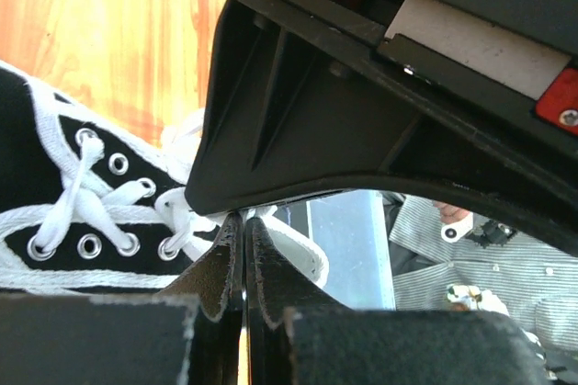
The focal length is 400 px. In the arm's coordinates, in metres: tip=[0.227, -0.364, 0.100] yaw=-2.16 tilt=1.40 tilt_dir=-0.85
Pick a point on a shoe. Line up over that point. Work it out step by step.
Shoe: at (18, 198)
Where the gripper would land: (87, 245)
Offset right in the picture ≈ -0.060 m
Offset up in the picture ≈ 0.001 m
Picture right, in the arm's axes = (cos(yaw), sin(yaw)) = (cos(-2.16), sin(-2.16)) = (-0.556, -0.831)
Picture up, in the arm's axes = (-sin(yaw), cos(yaw)) = (0.831, -0.556)
Move = offset right × picture right + offset up × picture up = -0.060 × (-0.556, -0.831) + 0.001 × (0.831, -0.556) = (0.034, 0.049) m
Goal = tip + move = (0.227, -0.364) + (0.034, 0.049) = (0.261, -0.315) m
Distance to move = √(0.034² + 0.049²) = 0.060 m
Lined up before moving (within 0.02 m)? 0.060 ≥ 0.02, so no
